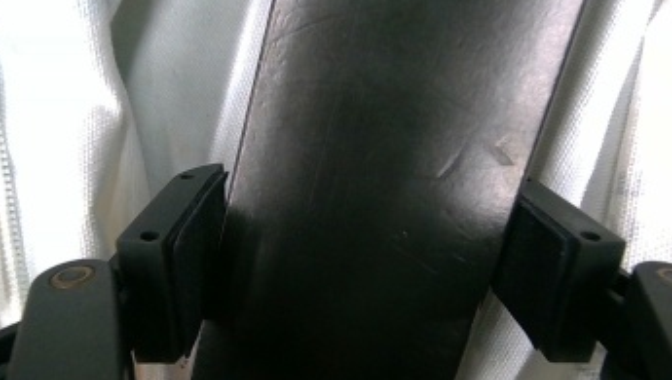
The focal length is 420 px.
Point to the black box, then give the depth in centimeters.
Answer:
(388, 156), 6.8 centimeters

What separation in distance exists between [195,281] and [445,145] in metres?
0.051

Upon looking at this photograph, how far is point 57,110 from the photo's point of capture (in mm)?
94

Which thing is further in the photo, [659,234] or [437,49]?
[659,234]

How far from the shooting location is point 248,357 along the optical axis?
0.243 ft

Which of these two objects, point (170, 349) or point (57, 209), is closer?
point (170, 349)

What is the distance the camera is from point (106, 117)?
0.329ft

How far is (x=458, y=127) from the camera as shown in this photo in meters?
0.068

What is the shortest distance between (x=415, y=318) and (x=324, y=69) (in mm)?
44

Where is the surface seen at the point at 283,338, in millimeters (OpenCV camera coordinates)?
(-9, 26, 73)

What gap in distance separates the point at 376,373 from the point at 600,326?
3.9 cm

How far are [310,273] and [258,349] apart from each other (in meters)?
0.017

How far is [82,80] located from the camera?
0.095 m

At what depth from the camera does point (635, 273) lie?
0.067 meters

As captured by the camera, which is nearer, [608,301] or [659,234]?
[608,301]

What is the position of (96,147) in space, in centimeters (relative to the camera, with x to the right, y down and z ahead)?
(-5.7, -1.0, 9.8)

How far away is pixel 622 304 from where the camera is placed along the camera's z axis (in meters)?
0.067

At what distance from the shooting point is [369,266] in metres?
0.070
